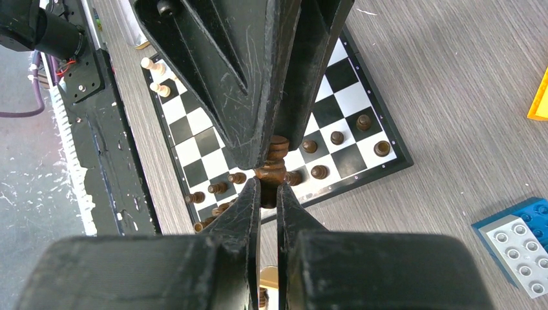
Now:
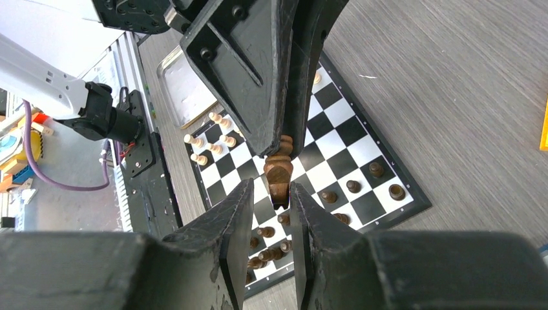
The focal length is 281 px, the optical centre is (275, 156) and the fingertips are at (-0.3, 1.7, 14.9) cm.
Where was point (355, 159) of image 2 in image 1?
[341, 107]
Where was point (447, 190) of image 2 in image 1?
[430, 149]
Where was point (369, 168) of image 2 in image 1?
[358, 121]
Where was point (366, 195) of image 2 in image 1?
[349, 148]
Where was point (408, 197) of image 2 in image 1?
[391, 154]
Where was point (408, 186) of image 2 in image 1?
[393, 143]
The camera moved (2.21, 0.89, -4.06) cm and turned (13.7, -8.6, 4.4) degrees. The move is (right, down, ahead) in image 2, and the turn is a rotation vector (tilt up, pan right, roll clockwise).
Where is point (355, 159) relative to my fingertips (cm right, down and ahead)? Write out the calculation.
Match in image 1: (341, 107)
Lens distortion: small
Corrected for the turn = (341, 107) rotated by (-13.7, 8.6, -4.4) degrees = (385, 167)
Parallax in x = 385 - 355 = 30 px
Pixels from centre = 385 - 275 = 110 px
Depth = (focal length × move right - pixels from centre × move ahead) / parallax = (281 × 2.21 - 110 × (-4.06)) / 30 = (621.01 - (-446.6)) / 30 = 1067.61 / 30 = 35.6 cm
Right of the camera = (x - centre x) × depth / focal length = (355 - 275) × 35.6 / 281 = 10.1 cm
Down from the camera = (y - centre y) × depth / focal length = (159 - 156) × 35.6 / 281 = 0.4 cm
Offset = (right, down, depth) - fingertips = (10.1, 0.4, 35.6) - (-0.3, 1.7, 14.9) = (10.4, -1.3, 20.7) cm
Between the fingers? no
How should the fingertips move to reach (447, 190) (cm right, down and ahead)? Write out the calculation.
Match in image 1: (430, 149)
Lens distortion: small
Corrected for the turn = (430, 149) rotated by (-13.7, 8.6, -4.4) degrees = (496, 205)
Parallax in x = 496 - 447 = 49 px
Pixels from centre = 496 - 275 = 221 px
Depth = (focal length × move right - pixels from centre × move ahead) / parallax = (281 × 2.21 - 221 × (-4.06)) / 49 = (621.01 - (-897.26)) / 49 = 1518.27 / 49 = 31.0 cm
Right of the camera ≈ 19.2 cm
Down from the camera ≈ 3.8 cm
Offset = (right, down, depth) - fingertips = (19.2, 3.8, 31.0) - (-0.3, 1.7, 14.9) = (19.5, 2.1, 16.1) cm
Between the fingers? no
